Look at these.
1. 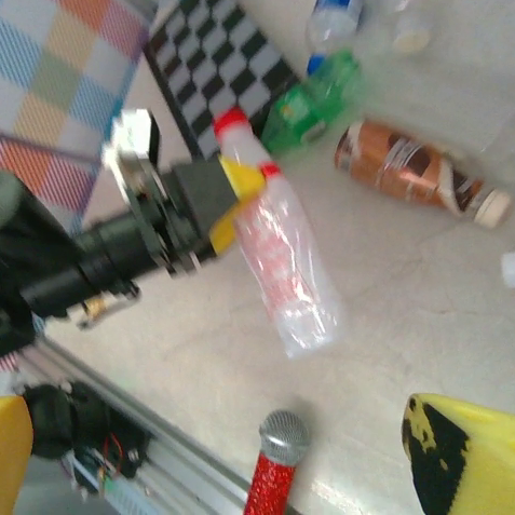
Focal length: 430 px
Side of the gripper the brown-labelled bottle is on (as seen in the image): right
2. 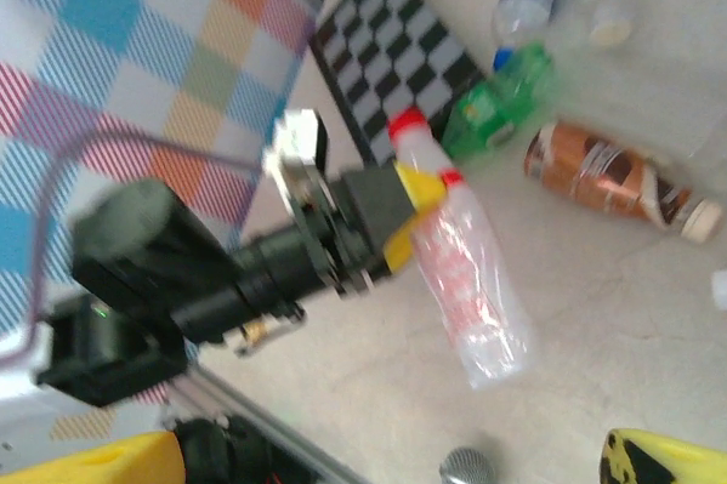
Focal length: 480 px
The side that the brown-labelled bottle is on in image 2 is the right.
